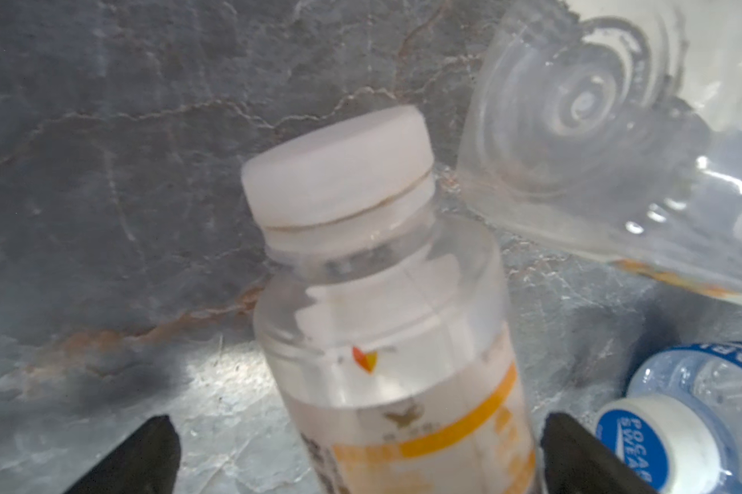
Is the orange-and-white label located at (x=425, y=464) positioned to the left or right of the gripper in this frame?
Right for the orange-and-white label located at (x=425, y=464).
